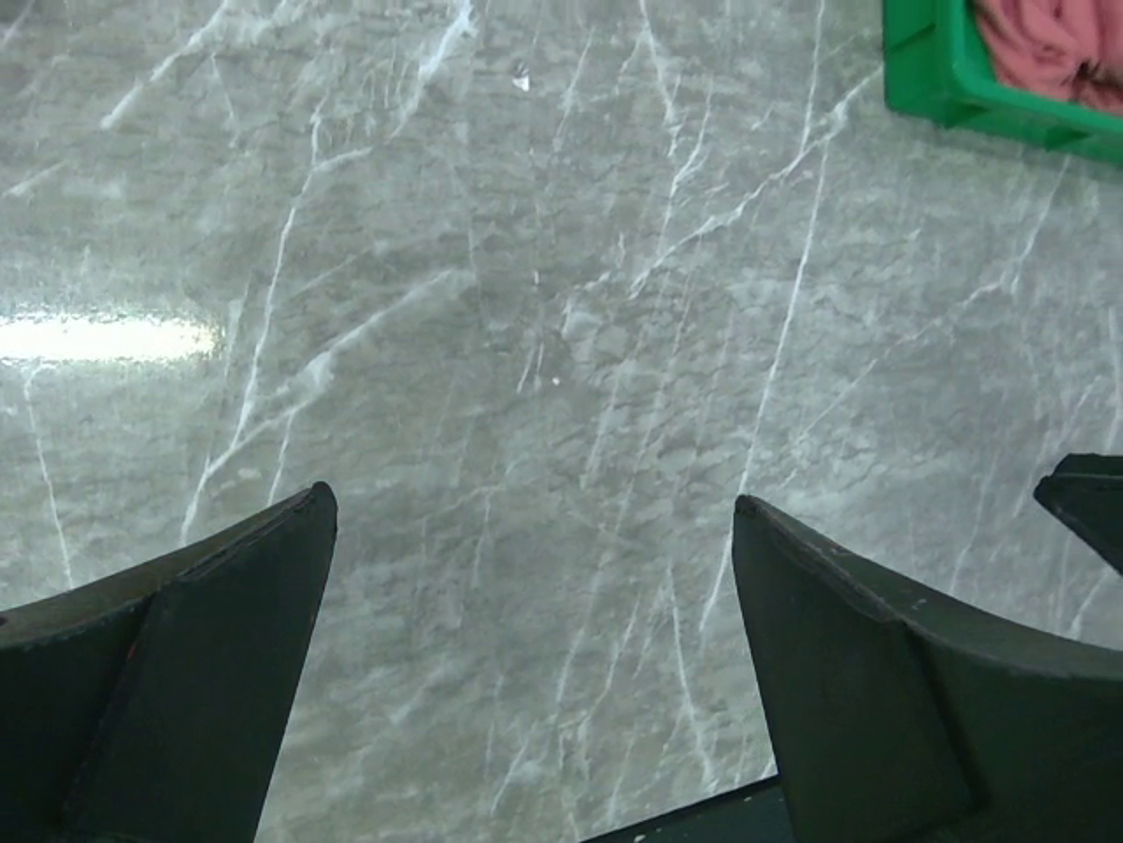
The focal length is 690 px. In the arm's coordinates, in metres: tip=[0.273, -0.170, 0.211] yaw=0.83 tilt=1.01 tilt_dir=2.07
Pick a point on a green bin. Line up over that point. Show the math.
Green bin: at (941, 79)
Where the gripper would land: (358, 480)
Offset right in the picture ≈ 0.343 m
Offset up in the picture ≈ 0.254 m
Picture right, in the arm's axes = (cos(yaw), sin(yaw)) = (cos(0.83), sin(0.83)) = (0.675, 0.738)
Picture up, in the arm's axes = (-sin(yaw), cos(yaw)) = (-0.738, 0.675)
Move = offset right * picture right + offset up * picture up = 0.343 * (0.675, 0.738) + 0.254 * (-0.738, 0.675) = (0.044, 0.425) m
New position = tip + move = (0.273, -0.170) + (0.044, 0.425) = (0.317, 0.255) m
Distance to move = sqrt(0.044^2 + 0.425^2) = 0.427 m
Lined up before moving (within 0.02 m)? 0.427 >= 0.02, so no
